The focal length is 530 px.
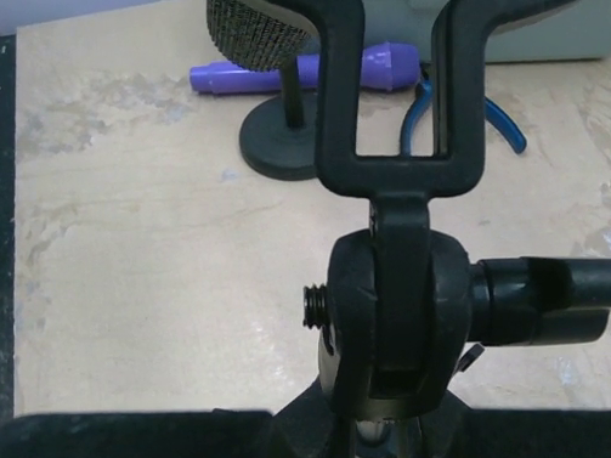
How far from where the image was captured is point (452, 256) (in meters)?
0.076

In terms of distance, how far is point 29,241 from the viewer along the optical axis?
1.545 feet

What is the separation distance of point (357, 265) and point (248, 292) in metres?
0.347

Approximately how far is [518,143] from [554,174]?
0.148 feet

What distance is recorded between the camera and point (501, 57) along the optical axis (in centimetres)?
56.0

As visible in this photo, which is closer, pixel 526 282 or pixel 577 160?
pixel 526 282

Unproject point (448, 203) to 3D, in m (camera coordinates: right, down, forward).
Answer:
(0.127, -0.022, 0.452)

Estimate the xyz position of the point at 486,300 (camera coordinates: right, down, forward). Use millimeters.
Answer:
(29, 11, 81)

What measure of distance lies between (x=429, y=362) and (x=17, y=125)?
58.9 centimetres

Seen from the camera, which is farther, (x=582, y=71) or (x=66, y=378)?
(x=582, y=71)

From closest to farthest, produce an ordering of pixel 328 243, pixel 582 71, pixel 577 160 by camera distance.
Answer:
pixel 328 243, pixel 577 160, pixel 582 71

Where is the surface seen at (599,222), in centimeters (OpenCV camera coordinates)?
(25.4, -0.5, 42.3)

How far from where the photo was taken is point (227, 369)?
379 mm

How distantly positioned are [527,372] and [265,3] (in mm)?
339

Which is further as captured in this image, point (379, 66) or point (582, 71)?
point (582, 71)

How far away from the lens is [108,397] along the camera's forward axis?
37.6 centimetres

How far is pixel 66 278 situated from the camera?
44.3cm

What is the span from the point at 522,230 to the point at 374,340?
394 millimetres

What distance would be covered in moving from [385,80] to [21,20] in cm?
48.2

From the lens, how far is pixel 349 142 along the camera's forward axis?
3.22 inches

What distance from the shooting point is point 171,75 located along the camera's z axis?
59.9 centimetres

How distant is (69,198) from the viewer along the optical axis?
0.497 meters

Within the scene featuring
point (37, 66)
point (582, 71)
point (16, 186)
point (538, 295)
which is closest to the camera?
point (538, 295)
